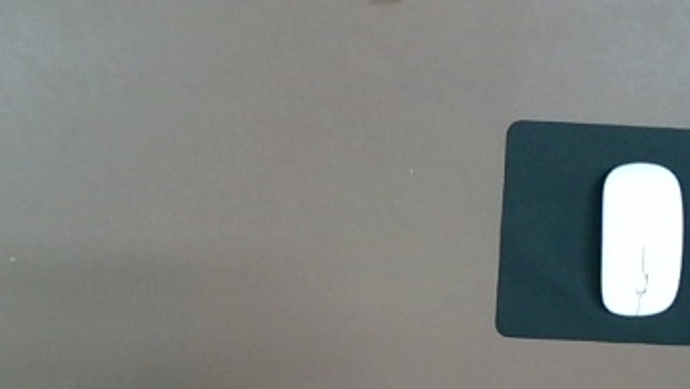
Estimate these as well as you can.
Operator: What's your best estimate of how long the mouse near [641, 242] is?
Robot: 0.114 metres
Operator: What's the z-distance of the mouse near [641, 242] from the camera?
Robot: 0.563 metres
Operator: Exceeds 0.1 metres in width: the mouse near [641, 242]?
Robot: no
